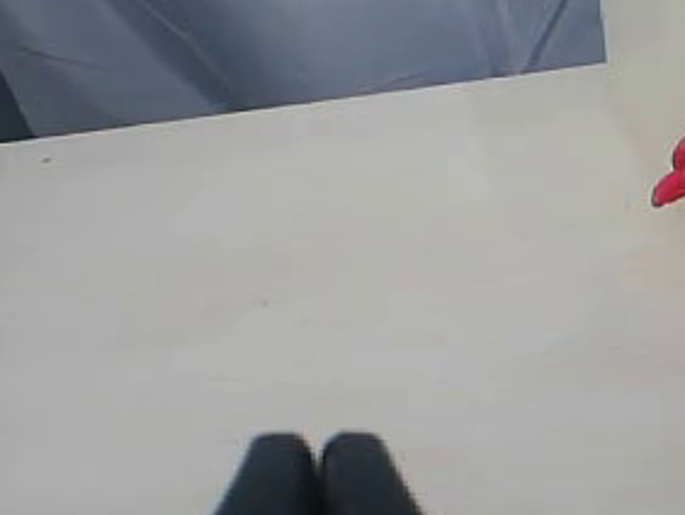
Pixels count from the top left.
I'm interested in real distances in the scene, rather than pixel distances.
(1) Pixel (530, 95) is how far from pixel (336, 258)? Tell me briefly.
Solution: The Euclidean distance from pixel (336, 258) to pixel (530, 95) measures 19.0cm.
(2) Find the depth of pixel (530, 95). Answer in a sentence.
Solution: The distance from the camera to pixel (530, 95) comes out to 66.9cm.
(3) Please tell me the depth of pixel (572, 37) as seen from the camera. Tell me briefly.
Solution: From the lens, pixel (572, 37) is about 84.9cm away.
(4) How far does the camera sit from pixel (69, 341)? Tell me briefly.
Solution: Pixel (69, 341) appears at a camera distance of 51.3cm.
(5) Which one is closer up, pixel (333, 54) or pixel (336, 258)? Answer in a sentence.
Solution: For pixel (333, 54) versus pixel (336, 258), closer to the camera is pixel (336, 258).
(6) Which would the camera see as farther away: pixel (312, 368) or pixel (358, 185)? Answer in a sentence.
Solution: Of pixel (312, 368) and pixel (358, 185), the more distant from the viewpoint is pixel (358, 185).
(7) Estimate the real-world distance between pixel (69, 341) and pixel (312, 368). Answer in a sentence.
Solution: The actual distance between pixel (69, 341) and pixel (312, 368) is close to 11.3cm.
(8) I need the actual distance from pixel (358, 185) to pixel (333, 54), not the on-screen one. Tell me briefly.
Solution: Going straight from pixel (358, 185) to pixel (333, 54) covers 29.6cm.
